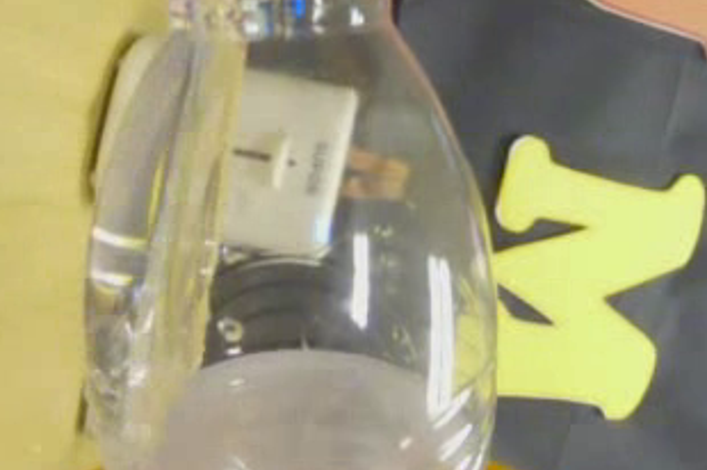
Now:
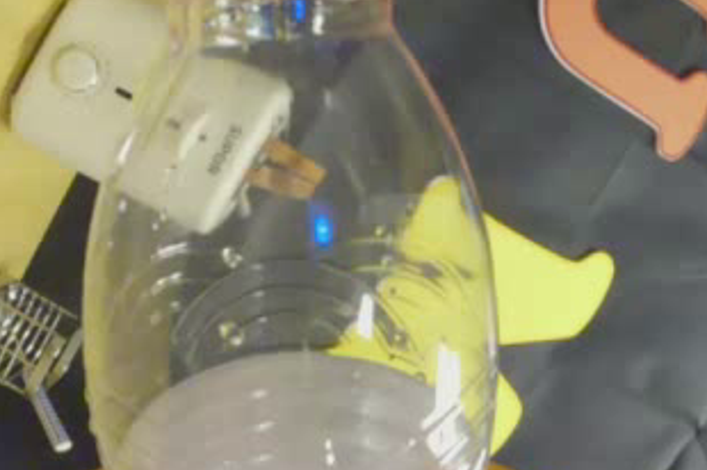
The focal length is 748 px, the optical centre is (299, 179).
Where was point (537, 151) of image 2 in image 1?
[598, 93]
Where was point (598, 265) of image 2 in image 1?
[688, 188]
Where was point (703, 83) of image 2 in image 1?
out of view
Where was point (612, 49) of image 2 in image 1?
out of view
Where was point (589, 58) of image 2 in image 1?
out of view
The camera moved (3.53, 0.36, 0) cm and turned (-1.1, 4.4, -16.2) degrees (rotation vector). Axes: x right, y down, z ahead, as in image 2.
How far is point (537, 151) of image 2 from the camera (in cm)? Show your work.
In image 1: (598, 93)
Lens distortion: too large to triangulate
Depth by eye ≈ 88.5 cm
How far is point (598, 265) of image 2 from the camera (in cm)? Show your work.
In image 1: (688, 188)
Lens distortion: too large to triangulate
Depth by eye ≈ 91.7 cm
